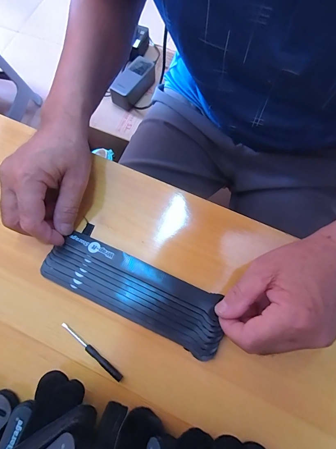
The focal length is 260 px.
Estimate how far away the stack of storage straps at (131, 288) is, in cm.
27.8
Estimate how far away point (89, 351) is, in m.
0.257
